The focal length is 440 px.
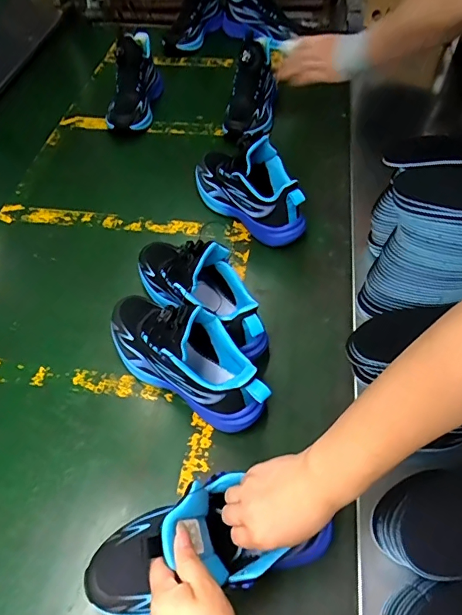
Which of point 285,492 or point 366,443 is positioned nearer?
point 366,443

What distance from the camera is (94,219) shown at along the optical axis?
0.76 metres

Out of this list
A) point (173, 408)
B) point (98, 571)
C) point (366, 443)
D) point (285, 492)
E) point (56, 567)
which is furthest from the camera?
point (173, 408)

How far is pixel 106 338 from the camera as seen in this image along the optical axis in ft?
2.02

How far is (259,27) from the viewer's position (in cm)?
103.3

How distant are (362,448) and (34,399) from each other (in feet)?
1.39

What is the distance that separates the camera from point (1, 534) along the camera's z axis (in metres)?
0.48

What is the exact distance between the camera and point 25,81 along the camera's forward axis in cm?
96.1

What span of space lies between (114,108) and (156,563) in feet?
2.60

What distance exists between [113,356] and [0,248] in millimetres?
304

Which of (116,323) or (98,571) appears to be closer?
(98,571)

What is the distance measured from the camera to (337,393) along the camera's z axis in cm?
57.6

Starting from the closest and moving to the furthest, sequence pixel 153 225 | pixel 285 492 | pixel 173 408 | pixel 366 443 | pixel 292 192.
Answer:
1. pixel 366 443
2. pixel 285 492
3. pixel 173 408
4. pixel 292 192
5. pixel 153 225

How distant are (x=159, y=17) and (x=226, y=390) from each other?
114.4cm

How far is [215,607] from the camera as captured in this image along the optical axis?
31.5 cm

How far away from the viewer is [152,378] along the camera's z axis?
1.823 feet

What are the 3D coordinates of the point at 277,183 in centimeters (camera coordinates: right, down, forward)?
(7.3, -19.4, 69.6)

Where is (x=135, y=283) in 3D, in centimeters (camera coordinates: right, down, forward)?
(-14.5, -3.7, 67.1)

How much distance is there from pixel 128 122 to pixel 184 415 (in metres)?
0.60

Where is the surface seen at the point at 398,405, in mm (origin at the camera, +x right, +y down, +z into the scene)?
(114, 67, 302)

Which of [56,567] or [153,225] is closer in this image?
[56,567]

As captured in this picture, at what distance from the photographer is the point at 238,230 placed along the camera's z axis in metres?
0.73

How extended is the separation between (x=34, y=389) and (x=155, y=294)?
0.658 ft
